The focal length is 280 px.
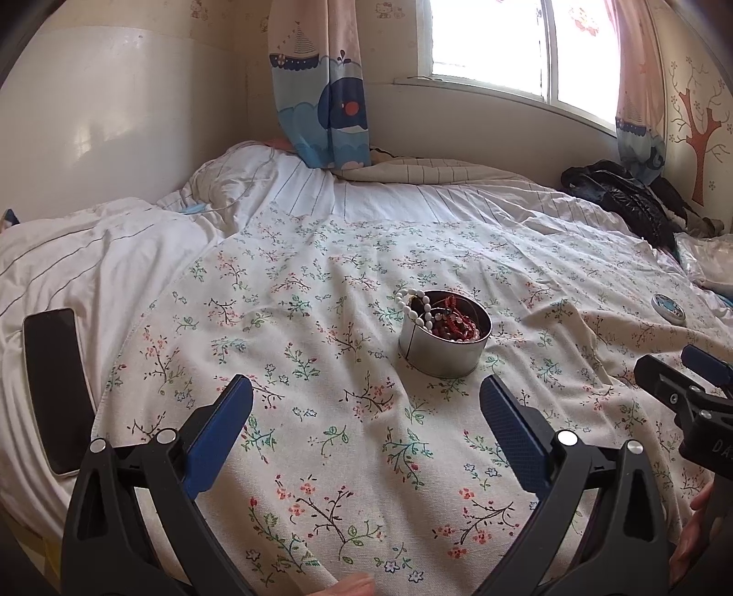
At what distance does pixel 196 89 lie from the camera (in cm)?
64.2

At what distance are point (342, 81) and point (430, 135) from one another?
0.422 meters

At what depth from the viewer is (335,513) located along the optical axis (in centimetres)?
15.1

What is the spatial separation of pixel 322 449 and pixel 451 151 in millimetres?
1176

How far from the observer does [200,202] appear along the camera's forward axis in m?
0.643

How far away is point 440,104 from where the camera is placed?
0.938 m

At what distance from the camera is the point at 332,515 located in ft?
0.492

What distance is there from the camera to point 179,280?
303 mm

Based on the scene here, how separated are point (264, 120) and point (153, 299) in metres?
1.124

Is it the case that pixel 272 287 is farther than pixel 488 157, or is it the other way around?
pixel 488 157

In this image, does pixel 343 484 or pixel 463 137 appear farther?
pixel 463 137

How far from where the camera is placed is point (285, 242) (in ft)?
1.866

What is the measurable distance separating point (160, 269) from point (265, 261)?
0.210m

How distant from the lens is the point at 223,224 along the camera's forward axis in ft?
1.864

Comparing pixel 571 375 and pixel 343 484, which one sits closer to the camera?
pixel 343 484

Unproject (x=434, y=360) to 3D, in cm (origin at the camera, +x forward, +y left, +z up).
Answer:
(27.5, -7.1, -6.3)

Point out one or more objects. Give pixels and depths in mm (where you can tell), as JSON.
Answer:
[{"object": "phone", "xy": [55, 390]}, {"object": "cloth", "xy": [320, 366], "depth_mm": 288}, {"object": "white bead strand", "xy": [414, 304]}, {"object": "round metal tin", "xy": [442, 350], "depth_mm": 266}, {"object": "floral bedspread", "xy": [320, 458], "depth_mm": 196}]

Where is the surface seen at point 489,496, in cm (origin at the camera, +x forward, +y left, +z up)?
(14.8, -8.8, -13.9)
